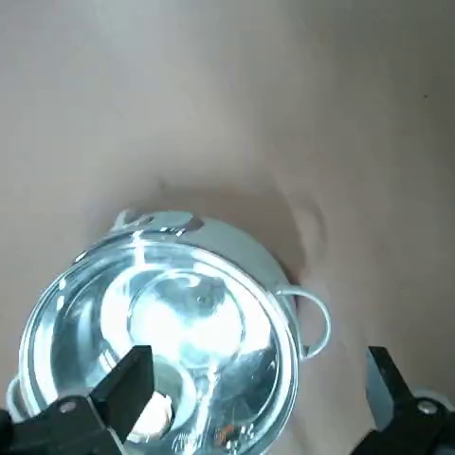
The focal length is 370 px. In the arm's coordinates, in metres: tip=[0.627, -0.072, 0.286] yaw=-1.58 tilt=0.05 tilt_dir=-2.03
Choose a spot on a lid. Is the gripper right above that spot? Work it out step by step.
Lid: at (144, 288)
Going straight down, the gripper lands at: (268, 239)
Offset right in the picture ≈ -0.137 m
Offset up in the picture ≈ -0.047 m
Picture right, in the arm's axes = (cos(yaw), sin(yaw)) = (cos(-1.58), sin(-1.58)) = (-0.009, -1.000)
Picture up, in the arm's axes = (-sin(yaw), cos(yaw)) = (1.000, -0.009)
Move = offset right * picture right + offset up * picture up = -0.137 * (-0.009, -1.000) + (-0.047) * (1.000, -0.009) = (-0.046, 0.137) m
Target = tip + move = (0.627, -0.072) + (-0.046, 0.137) = (0.581, 0.065) m
Distance to move = sqrt((-0.046)^2 + 0.137^2) = 0.145 m
Lined up (within 0.02 m)? 0.145 >= 0.02, so no
